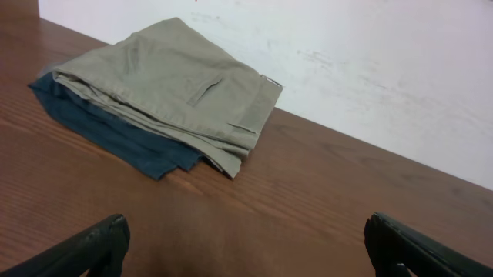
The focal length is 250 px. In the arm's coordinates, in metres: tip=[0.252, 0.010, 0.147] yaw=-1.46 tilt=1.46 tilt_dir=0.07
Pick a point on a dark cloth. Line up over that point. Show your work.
Dark cloth: pixel (155, 153)
Spot straight below the gripper: below the image
Gap right in the image ≈ -0.073 m
Gap up in the image ≈ 0.195 m
Image right, in the arm's axes = (cos(yaw), sin(yaw)) = (cos(-1.46), sin(-1.46)) = (0.111, -0.994)
Image up, in the arm's axes = (-sin(yaw), cos(yaw)) = (0.994, 0.111)
Move = gap right × image right + gap up × image up = -0.073 × (0.111, -0.994) + 0.195 × (0.994, 0.111) = (0.186, 0.094) m
Target = tip + move = (0.252, 0.010) + (0.186, 0.094) = (0.438, 0.104) m
Distance to move = √(0.186² + 0.094²) = 0.208 m
Lined up already (within 0.02 m)? 0.208 ≥ 0.02, so no
